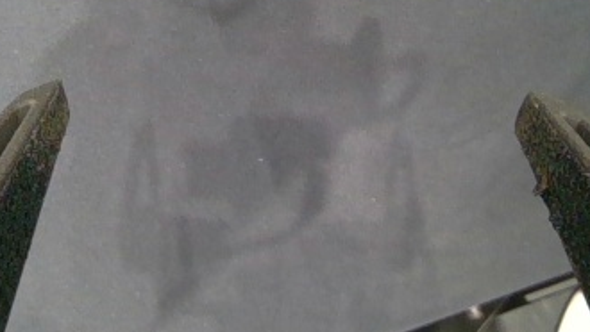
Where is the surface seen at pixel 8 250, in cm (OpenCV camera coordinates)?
(-4.6, 1.4, 9.0)

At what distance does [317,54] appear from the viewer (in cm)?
22.9

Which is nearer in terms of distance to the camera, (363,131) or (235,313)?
(363,131)

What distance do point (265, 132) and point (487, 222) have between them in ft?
0.397

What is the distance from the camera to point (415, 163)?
26.4 centimetres

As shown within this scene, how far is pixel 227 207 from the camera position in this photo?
254mm

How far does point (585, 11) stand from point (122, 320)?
0.244 meters

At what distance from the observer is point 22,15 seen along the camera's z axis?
0.196 meters

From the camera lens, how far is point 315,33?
22.5 centimetres

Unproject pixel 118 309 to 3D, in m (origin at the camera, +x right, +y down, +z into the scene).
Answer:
(-0.082, 0.066, 0.267)

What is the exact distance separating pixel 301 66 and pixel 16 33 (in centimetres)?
10.8

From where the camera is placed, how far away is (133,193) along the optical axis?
24.1 cm

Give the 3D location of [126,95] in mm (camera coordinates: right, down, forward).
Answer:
(-66, -27, 220)

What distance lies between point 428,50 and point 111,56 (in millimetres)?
126

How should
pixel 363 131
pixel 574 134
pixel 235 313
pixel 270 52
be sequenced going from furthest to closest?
pixel 235 313, pixel 363 131, pixel 270 52, pixel 574 134

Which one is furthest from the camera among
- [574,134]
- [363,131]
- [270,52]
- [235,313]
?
[235,313]

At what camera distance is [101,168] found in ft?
0.762

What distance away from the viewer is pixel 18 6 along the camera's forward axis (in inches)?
7.66

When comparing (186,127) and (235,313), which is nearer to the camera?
(186,127)

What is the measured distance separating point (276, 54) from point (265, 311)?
0.425 feet

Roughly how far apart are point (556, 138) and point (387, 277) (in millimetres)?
190

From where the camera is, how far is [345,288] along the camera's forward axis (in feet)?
0.950
